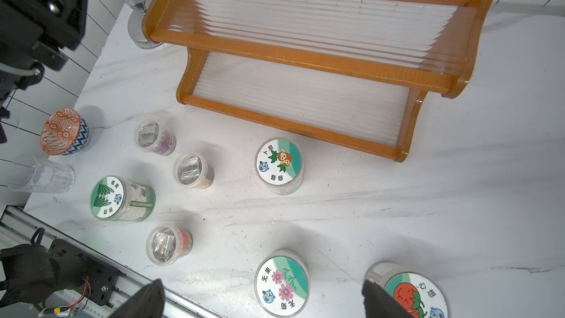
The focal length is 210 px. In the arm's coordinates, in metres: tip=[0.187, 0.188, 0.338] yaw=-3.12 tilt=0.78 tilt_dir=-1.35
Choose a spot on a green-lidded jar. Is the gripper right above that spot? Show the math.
Green-lidded jar: pixel (123, 199)
Where the gripper would land: (292, 259)
Error right in the image ≈ -0.314 m
Error up in the image ≈ 0.092 m
Image right, in the arm's axes = (cos(yaw), sin(yaw)) = (cos(-3.12), sin(-3.12)) = (-1.000, -0.022)
Image up, in the arm's axes = (-sin(yaw), cos(yaw)) = (0.022, -1.000)
Move = error right × image right + error up × image up = -0.314 × (-1.000, -0.022) + 0.092 × (0.022, -1.000) = (0.316, -0.085) m
Goal = tip + move = (0.187, 0.188) + (0.316, -0.085) = (0.503, 0.103) m
Distance to move = √(0.316² + (-0.085)²) = 0.327 m
Lined up (within 0.02 m)? 0.327 ≥ 0.02, so no
